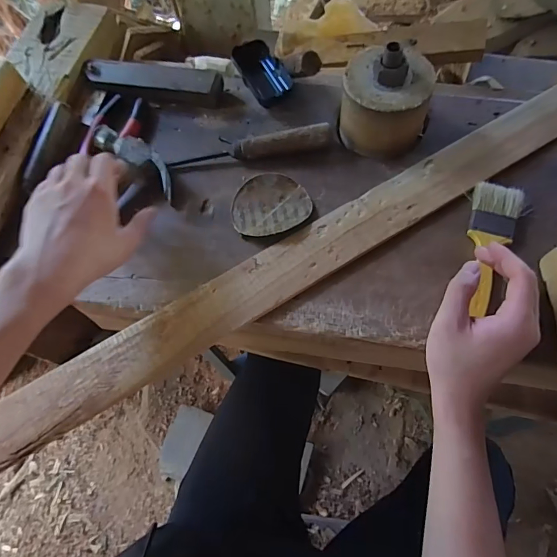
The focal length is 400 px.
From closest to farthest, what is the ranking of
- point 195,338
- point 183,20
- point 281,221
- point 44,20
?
point 195,338 < point 281,221 < point 44,20 < point 183,20

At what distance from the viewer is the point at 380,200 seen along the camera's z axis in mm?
455

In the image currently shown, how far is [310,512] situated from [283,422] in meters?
0.491

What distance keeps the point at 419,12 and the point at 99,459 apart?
2.083 m

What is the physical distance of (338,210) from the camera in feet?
1.485

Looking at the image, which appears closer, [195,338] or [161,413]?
[195,338]

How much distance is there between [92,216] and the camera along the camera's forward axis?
1.196 feet

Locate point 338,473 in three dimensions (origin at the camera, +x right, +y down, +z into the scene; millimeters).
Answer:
(156, 503, 1027)

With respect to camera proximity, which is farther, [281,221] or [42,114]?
[42,114]

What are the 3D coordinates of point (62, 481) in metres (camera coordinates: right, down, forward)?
(-0.580, 0.547, 1.093)

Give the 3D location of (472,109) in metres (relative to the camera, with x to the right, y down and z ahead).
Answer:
(0.247, -0.215, 0.506)

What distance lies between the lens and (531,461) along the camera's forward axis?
0.965 metres

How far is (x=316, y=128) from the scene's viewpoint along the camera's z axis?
476mm

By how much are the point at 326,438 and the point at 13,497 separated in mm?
874

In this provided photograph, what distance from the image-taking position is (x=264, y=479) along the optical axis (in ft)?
1.979

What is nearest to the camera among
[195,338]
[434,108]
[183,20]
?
[195,338]

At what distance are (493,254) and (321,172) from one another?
0.730 feet

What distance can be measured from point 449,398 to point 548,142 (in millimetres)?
342

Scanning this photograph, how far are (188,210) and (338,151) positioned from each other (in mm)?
202

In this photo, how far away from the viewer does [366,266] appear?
1.416 ft

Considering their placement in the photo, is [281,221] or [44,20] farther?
[44,20]

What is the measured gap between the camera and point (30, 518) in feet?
3.535

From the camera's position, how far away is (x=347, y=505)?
990 mm
